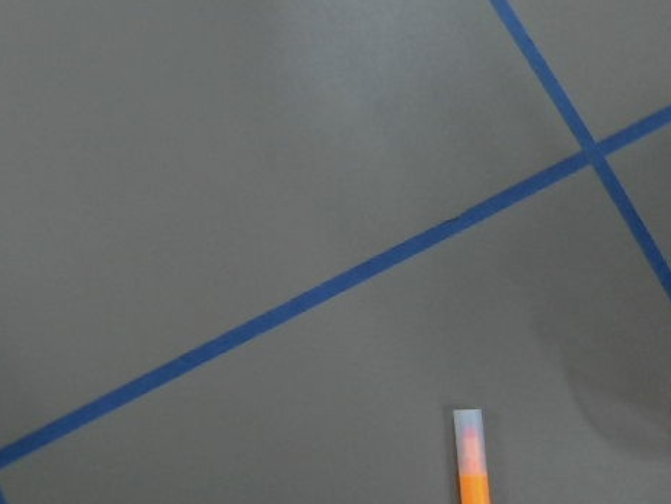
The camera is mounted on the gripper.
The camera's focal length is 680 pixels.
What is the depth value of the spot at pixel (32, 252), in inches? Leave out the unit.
15.0
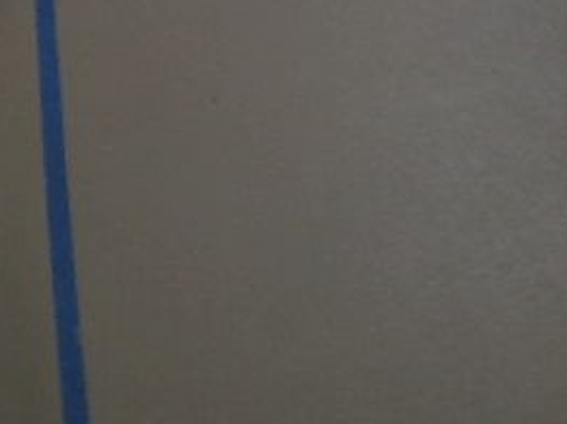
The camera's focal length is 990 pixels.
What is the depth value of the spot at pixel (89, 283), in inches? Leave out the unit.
15.6
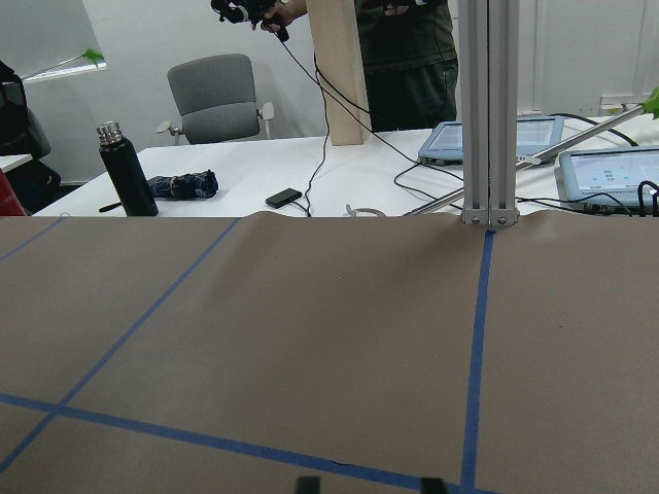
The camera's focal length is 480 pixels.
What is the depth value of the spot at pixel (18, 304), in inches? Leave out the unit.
26.8
